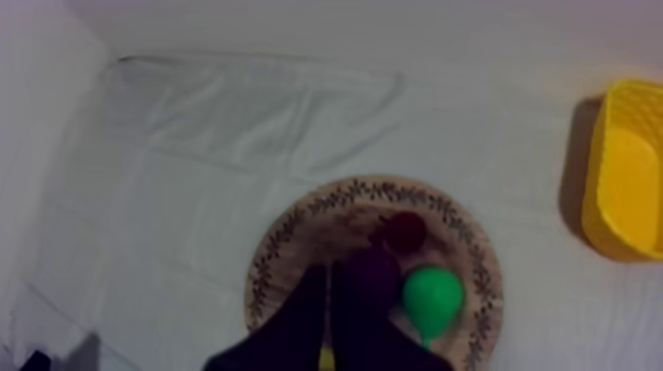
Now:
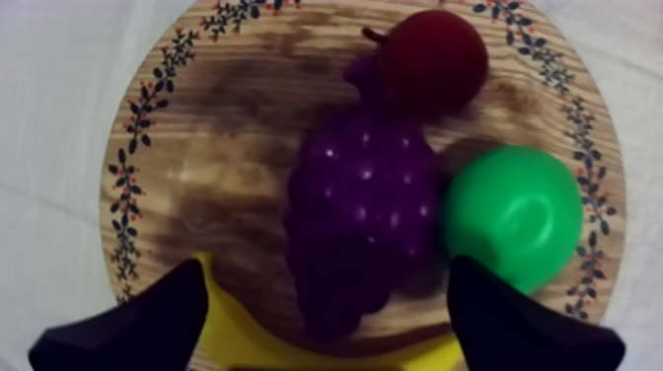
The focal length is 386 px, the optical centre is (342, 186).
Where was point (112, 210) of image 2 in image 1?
[254, 284]
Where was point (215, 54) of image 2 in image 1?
[313, 222]
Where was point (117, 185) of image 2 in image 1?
[258, 272]
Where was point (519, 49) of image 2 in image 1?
[448, 224]
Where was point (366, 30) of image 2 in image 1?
[380, 216]
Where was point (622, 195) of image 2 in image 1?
[499, 289]
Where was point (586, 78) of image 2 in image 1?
[482, 235]
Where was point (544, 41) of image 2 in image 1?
[461, 220]
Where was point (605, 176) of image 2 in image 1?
[490, 281]
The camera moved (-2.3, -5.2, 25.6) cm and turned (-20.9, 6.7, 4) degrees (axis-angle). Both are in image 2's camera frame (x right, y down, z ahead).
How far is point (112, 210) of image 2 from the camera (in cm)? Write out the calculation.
In image 1: (254, 284)
Lens distortion: too large to triangulate
Estimated depth ~ 20.1 cm
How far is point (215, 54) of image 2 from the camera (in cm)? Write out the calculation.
In image 1: (313, 222)
Lens distortion: too large to triangulate
Estimated depth ~ 19.0 cm
